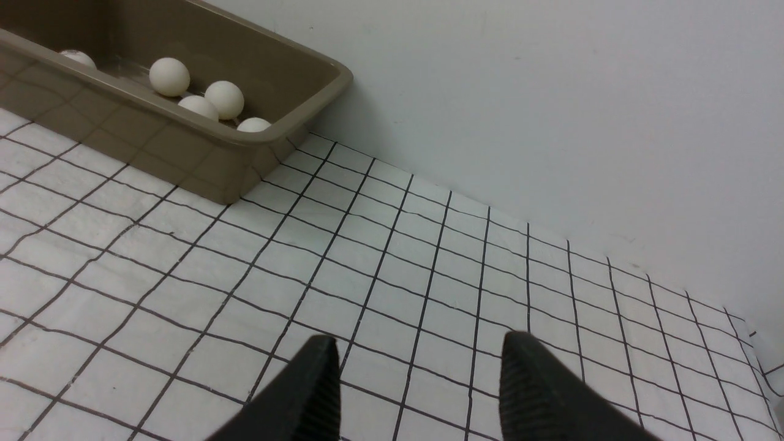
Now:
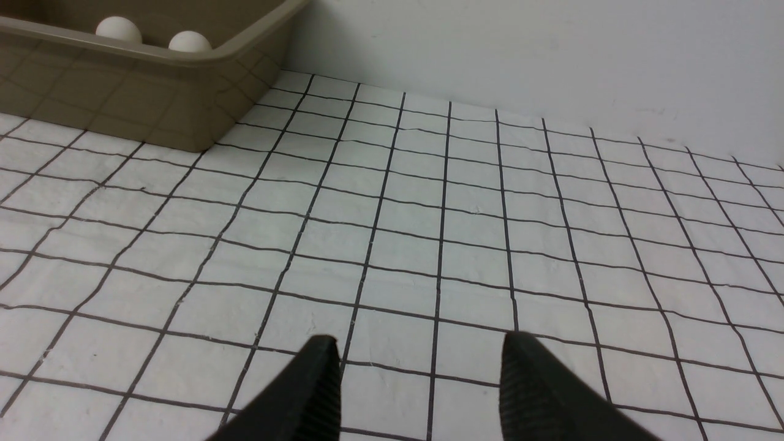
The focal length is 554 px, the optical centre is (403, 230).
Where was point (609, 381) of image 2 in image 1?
out of view
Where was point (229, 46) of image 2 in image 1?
[277, 129]
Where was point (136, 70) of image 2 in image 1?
[189, 133]
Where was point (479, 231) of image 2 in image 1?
[453, 326]
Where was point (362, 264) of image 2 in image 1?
[348, 341]
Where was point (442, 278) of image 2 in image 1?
[414, 366]
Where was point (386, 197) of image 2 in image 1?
[379, 278]
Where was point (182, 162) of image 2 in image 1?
[209, 211]
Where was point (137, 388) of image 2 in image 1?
[145, 424]
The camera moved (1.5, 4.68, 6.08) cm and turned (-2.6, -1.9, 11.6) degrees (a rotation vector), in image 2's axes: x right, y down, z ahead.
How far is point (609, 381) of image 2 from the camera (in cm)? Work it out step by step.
Match in image 1: out of view, so can't triangulate
Depth ≈ 30.6 cm
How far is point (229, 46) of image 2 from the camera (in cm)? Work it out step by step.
Match in image 1: (277, 129)
Lens distortion: small
Corrected for the turn = (277, 129) rotated by (2.6, 1.9, -11.6) degrees = (275, 130)
Disparity in y = 130 − 46 = 84 px
Pixels from centre = 130 − 230 = -100 px
Depth = (focal length × move down − pixels from centre × move ahead) ÷ disparity = (554 × 4.68 − (-100) × 6.08) ÷ 84 = (2592.72 − (-608)) ÷ 84 = 3200.72 ÷ 84 = 38.1 cm
